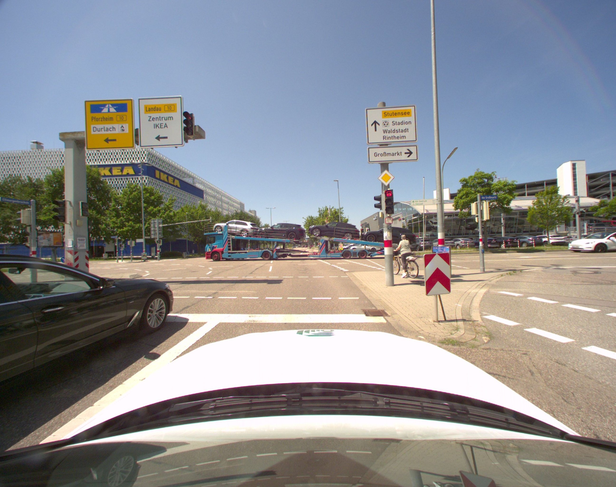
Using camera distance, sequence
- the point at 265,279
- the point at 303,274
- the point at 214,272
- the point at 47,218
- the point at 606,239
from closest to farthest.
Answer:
the point at 265,279 → the point at 303,274 → the point at 214,272 → the point at 606,239 → the point at 47,218

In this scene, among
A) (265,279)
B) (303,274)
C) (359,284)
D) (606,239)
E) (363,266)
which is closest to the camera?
(359,284)

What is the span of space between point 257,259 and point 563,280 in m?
21.4

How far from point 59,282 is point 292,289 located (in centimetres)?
531

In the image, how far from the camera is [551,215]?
2593 cm

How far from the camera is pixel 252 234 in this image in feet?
74.3

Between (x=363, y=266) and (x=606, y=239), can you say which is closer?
(x=363, y=266)

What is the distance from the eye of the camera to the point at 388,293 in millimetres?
6653

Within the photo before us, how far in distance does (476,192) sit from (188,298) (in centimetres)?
2398

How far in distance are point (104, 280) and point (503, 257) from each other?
70.6ft

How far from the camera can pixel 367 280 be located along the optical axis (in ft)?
29.5

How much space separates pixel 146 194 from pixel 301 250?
41.5 meters

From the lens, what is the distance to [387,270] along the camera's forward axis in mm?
12103

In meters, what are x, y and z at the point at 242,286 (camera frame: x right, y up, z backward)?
(-2.49, -1.55, -8.17)

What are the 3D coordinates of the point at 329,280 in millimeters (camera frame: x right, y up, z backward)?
(674, -1534, -9278)

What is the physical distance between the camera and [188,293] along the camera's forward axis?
7.19 metres

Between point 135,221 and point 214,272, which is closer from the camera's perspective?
point 214,272

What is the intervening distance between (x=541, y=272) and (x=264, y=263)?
15691mm

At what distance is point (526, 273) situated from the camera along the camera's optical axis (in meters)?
9.46

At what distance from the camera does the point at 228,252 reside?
2279cm

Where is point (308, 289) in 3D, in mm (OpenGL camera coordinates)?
(-114, -1540, -7607)

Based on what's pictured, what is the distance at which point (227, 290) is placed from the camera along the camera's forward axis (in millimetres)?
7505

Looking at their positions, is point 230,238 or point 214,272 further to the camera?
point 230,238
